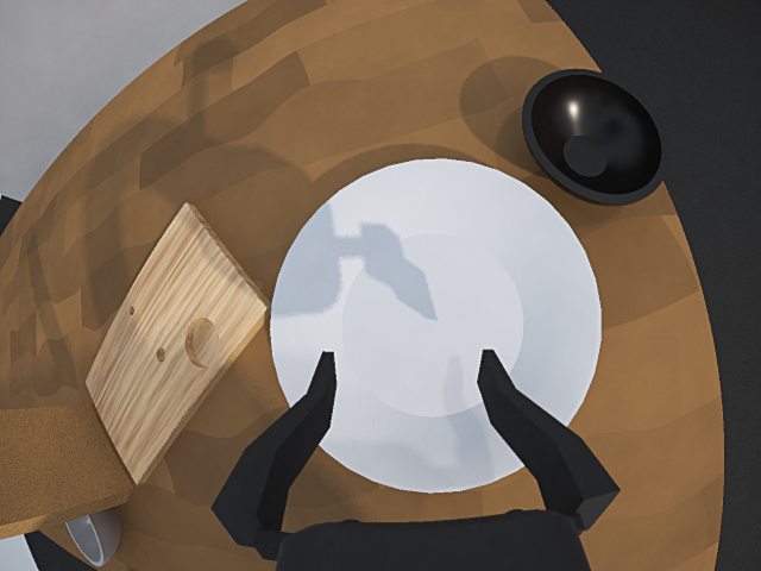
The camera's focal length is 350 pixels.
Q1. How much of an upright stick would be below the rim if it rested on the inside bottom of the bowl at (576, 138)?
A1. Approx. 3.0 centimetres

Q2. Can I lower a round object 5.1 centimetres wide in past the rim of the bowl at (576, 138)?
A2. Yes

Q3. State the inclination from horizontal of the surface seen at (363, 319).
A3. Approx. 0°

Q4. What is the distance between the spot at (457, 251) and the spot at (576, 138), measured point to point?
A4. Approx. 10.4 centimetres

